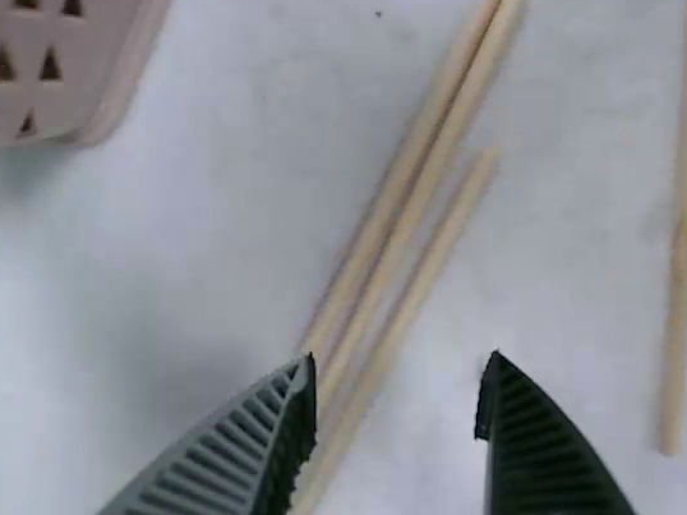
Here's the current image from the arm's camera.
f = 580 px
How long would a straight line from the spot at 520,295 to the single slanted chopstick at 686,207 be? Reply in plain English.
Answer: Approximately 2.0 inches.
Is the spot at 318,10 nearer the camera than the spot at 233,386, or is it the reverse? Reply in plain English.
Answer: The spot at 318,10 is nearer the lens.
Depth to the single slanted chopstick at 686,207, please. Reply in plain English.
Answer: I'd estimate 6.5 inches.
From the viewpoint of this shot, is the spot at 105,415 under 19 inches away? (yes/no)
Answer: yes
Find the distance between the spot at 520,295 and the camera. Reply in plain English.
Answer: About 7.0 inches.
